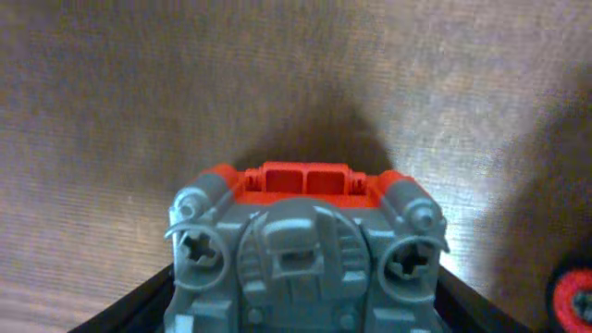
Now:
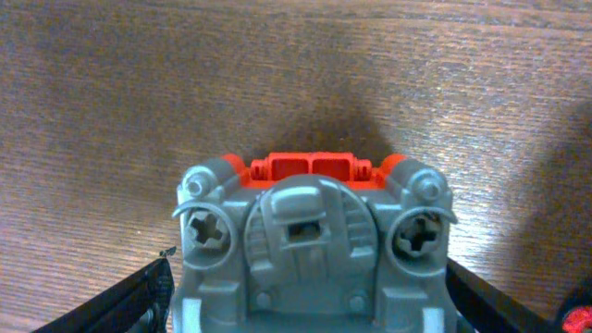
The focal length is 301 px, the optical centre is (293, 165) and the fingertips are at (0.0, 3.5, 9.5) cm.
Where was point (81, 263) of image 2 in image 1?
[73, 231]
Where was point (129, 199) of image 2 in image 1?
[118, 165]
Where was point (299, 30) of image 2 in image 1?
out of view
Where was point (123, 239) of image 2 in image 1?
[114, 208]
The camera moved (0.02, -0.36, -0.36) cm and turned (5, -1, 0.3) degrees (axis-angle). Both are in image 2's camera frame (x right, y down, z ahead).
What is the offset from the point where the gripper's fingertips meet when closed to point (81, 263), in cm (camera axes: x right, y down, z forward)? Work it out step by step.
Match in image 1: (73, 231)
Lens distortion: small
Corrected for the turn = (73, 231) rotated by (-5, 1, -0.3) degrees = (76, 259)
Shift in x = 76 − 81 = -5 px, too small to triangulate
Depth by eye ≈ 12.6 cm
Right of the camera = (x − centre x) × depth / focal length = (81 − 293) × 12.6 / 301 = -8.9 cm
Down from the camera = (y − centre y) × depth / focal length = (263 − 165) × 12.6 / 301 = 4.1 cm
Offset = (right, down, depth) − fingertips = (-8.9, 4.1, 12.6) − (0.0, 3.5, 9.5) = (-8.9, 0.6, 3.1) cm
Is that point where the fingertips would close? no
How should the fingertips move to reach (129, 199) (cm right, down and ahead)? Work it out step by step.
Match in image 1: (118, 165)
Lens distortion: small
Corrected for the turn = (118, 165) rotated by (-5, 1, -0.3) degrees = (124, 192)
Shift in y = 192 − 199 = -7 px, too small to triangulate
Depth by eye ≈ 12.1 cm
Right of the camera = (x − centre x) × depth / focal length = (129 − 293) × 12.1 / 301 = -6.6 cm
Down from the camera = (y − centre y) × depth / focal length = (199 − 165) × 12.1 / 301 = 1.4 cm
Offset = (right, down, depth) − fingertips = (-6.6, 1.4, 12.1) − (0.0, 3.5, 9.5) = (-6.6, -2.1, 2.6) cm
Is that point where the fingertips would close? no
